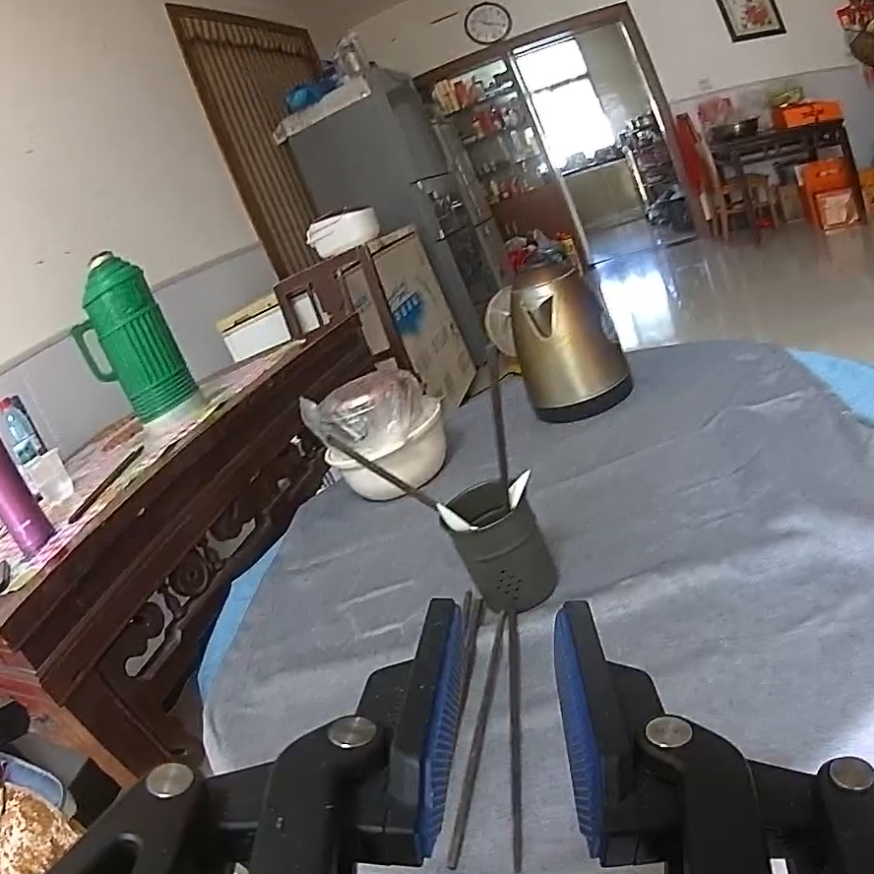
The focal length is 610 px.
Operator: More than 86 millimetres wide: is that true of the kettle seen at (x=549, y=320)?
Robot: Yes
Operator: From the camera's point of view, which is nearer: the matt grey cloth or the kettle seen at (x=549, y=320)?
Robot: matt grey cloth
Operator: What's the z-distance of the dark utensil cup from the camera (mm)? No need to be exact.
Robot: 512
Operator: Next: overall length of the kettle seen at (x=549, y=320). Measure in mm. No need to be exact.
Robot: 226
